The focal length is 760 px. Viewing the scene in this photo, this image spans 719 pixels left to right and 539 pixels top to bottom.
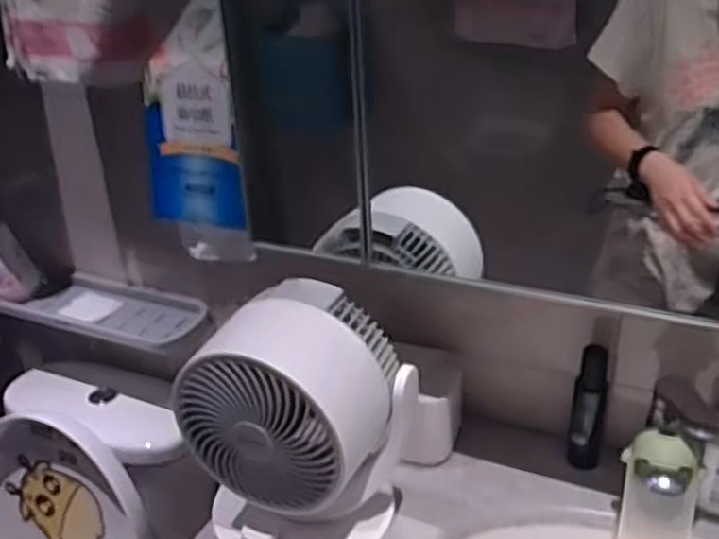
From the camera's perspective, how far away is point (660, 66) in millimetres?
1294

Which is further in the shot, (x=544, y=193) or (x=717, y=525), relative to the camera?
(x=544, y=193)

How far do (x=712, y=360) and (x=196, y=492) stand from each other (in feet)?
2.623

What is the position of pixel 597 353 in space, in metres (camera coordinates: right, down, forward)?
(0.281, 0.099, 0.889)

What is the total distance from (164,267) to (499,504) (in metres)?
0.725

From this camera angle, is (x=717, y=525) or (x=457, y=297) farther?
(x=457, y=297)

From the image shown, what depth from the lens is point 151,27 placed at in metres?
0.936

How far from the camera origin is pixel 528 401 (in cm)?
110.9

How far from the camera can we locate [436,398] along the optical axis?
3.027ft

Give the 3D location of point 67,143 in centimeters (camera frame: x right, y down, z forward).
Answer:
(-46.5, -20.0, 120.7)

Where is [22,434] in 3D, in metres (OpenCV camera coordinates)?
(-0.577, 0.282, 1.279)

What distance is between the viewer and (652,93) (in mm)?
1315

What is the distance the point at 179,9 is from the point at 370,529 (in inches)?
25.79

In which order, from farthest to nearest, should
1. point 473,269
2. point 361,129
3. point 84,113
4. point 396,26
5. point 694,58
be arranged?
point 396,26 → point 694,58 → point 84,113 → point 473,269 → point 361,129

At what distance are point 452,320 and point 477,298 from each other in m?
0.048

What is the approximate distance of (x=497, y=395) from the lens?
110.5 cm

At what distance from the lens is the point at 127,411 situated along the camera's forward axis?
52.11 inches

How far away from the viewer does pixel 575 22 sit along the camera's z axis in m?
1.933

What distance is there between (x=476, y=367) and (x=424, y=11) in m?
1.563

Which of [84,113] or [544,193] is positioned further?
[544,193]

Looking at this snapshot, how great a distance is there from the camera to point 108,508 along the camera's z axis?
121.4 cm

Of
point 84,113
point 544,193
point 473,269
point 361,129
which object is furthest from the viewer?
point 544,193

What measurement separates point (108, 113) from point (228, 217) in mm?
350
